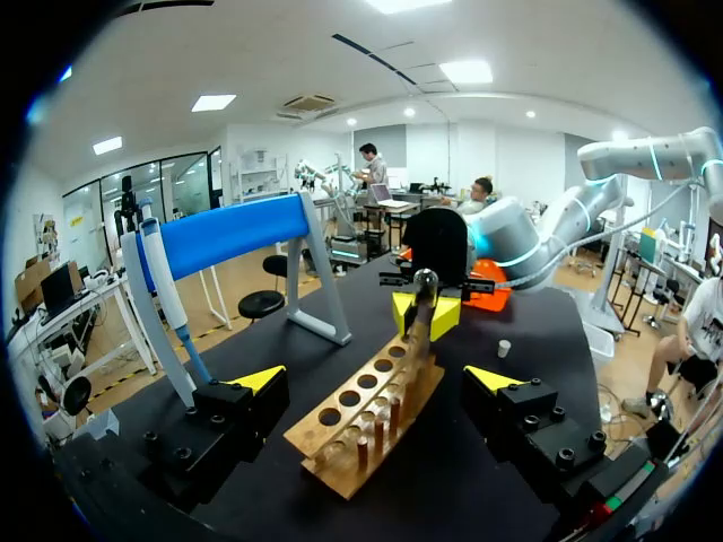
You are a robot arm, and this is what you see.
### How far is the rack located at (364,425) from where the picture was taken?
26.1 cm.

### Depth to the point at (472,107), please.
319.2 cm.

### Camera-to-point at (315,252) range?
38.2 cm.

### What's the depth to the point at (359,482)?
18.8 cm.

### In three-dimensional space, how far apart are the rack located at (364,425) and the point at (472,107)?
478.2 cm.

